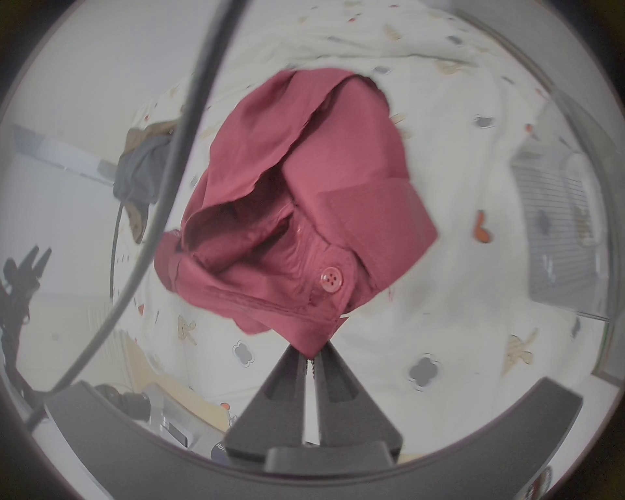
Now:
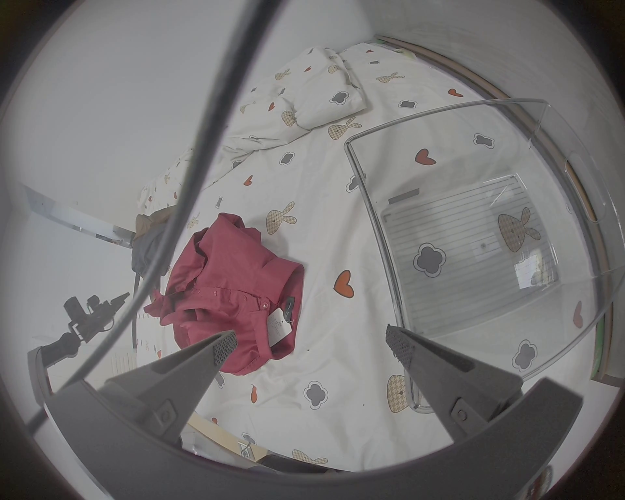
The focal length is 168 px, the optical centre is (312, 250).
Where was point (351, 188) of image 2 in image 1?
[482, 125]
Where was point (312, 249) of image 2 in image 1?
[444, 175]
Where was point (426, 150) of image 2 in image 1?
[532, 127]
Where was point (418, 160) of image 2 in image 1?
[529, 132]
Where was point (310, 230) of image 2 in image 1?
[438, 152]
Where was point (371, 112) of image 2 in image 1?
[478, 69]
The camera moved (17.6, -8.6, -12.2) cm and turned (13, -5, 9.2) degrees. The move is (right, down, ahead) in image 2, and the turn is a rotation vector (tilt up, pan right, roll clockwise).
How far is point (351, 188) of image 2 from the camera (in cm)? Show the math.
Same point in image 1: (482, 125)
Lens distortion: too large to triangulate
Depth by eye ≈ 30.0 cm
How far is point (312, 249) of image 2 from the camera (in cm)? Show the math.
Same point in image 1: (444, 175)
Lens distortion: too large to triangulate
Depth by eye ≈ 30.4 cm
